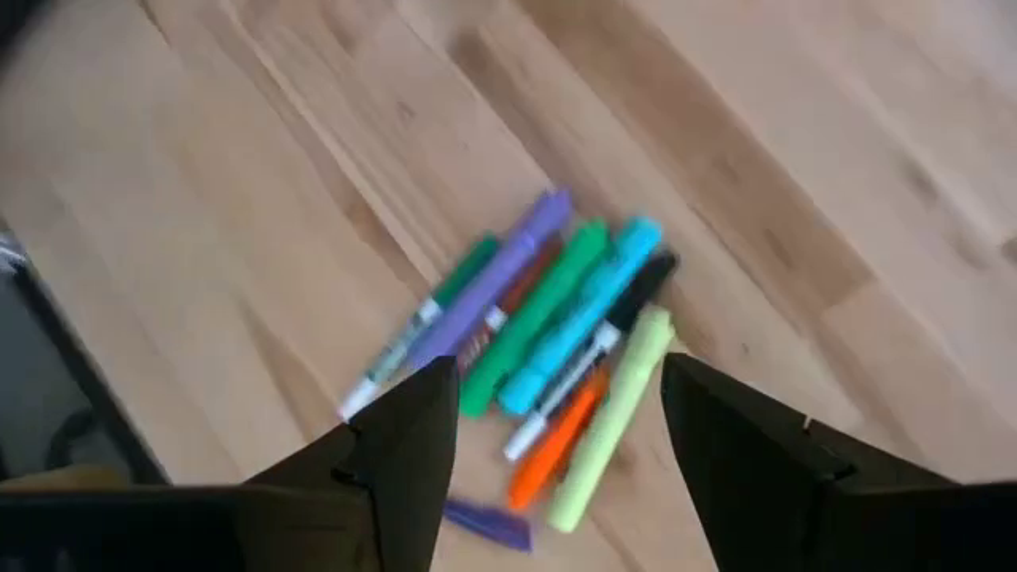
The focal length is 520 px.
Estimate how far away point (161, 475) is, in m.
0.342
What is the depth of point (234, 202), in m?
0.319
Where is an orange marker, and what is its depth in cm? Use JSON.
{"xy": [545, 461], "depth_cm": 26.9}
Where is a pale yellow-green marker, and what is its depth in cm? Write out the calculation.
Location: (652, 336)
Opposite edges: (559, 530), (664, 310)
Size in the image = √((664 − 559)² + (530 − 310)²) = 244 px
True size ≈ 12.3 cm
Distance from the camera = focal length × true size ÷ size in the image = 520 × 12.3 ÷ 244 = 26.2 cm
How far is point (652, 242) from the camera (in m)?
0.248
